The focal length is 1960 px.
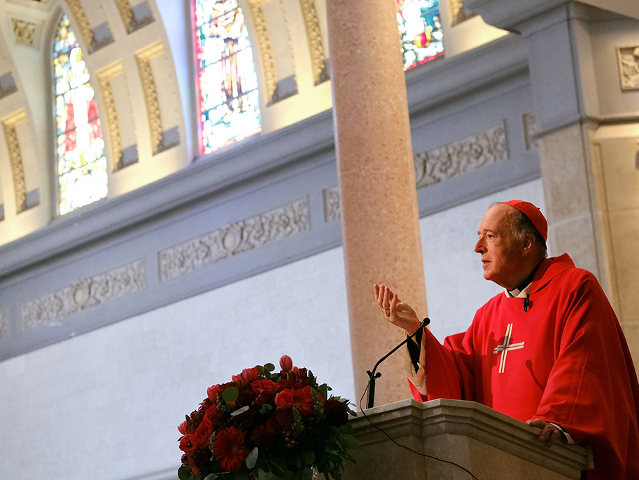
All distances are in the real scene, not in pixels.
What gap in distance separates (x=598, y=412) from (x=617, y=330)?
0.57 metres

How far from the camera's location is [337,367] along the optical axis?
16.6m

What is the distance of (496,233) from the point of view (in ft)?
24.0

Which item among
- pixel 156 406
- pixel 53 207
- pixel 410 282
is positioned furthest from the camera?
pixel 53 207

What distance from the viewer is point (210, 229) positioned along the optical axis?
63.3 feet

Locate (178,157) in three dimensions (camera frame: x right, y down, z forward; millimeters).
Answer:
(-1452, -852, 20202)

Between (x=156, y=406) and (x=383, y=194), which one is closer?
(x=383, y=194)

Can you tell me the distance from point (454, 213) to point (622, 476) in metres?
9.58

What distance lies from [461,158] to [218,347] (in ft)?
12.0

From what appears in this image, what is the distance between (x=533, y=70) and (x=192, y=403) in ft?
18.5

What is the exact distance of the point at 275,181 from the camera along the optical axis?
1855cm

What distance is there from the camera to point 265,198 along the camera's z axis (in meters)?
18.7

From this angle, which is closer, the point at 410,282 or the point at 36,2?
the point at 410,282

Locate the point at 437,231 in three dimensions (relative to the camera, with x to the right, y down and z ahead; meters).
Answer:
(0.95, -0.07, 15.75)

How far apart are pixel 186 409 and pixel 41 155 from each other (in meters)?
5.44

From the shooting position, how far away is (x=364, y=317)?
10095 millimetres

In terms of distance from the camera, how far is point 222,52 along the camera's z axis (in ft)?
67.2

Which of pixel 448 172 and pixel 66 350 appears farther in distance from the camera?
pixel 66 350

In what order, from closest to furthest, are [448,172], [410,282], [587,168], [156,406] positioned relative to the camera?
1. [410,282]
2. [587,168]
3. [448,172]
4. [156,406]

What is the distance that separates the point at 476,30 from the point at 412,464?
11.0 metres

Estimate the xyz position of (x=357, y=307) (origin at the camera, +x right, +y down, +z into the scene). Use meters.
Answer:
(0.20, 0.35, 10.17)

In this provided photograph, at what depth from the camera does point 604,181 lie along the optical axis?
13.2m

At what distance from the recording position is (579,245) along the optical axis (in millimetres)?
12994
